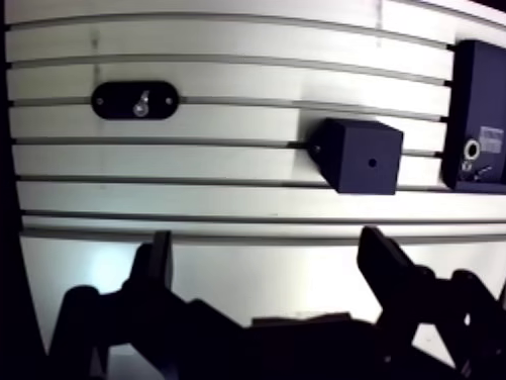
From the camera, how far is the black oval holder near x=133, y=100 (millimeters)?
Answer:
The depth is 436 millimeters.
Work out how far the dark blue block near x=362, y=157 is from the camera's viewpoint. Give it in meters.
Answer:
Somewhere near 0.395 meters.
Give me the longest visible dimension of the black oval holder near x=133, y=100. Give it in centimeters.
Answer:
I'd guess 10.7 centimeters.
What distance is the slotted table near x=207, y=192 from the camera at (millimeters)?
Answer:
Roughly 487 millimeters from the viewpoint.
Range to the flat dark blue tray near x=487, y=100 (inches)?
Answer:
It's about 16.8 inches away.
